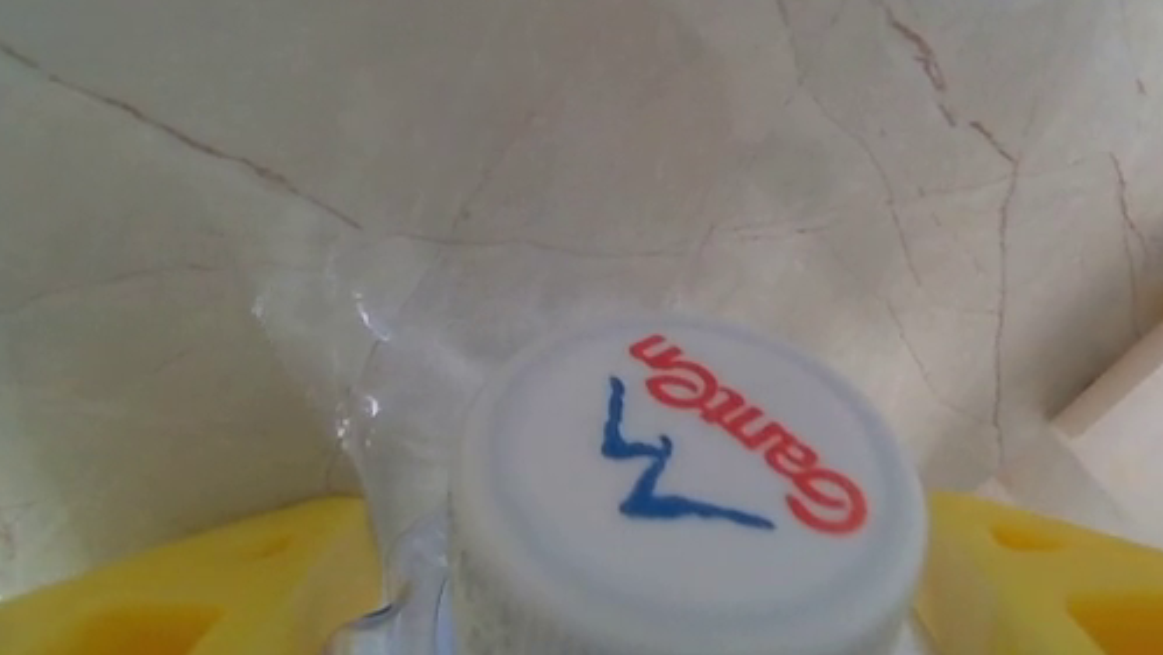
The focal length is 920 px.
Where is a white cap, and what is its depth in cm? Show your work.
Location: (693, 525)
Edge pixels: (453, 534), (924, 534)
Apparent size = 924 - 453 = 471 px
Physical size ≈ 3.6 cm
Depth = focal length × physical size / apparent size = 920 × 3.6 / 471 = 7.0 cm
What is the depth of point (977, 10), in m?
0.088
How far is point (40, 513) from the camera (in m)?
0.077
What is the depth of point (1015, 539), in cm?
7.9
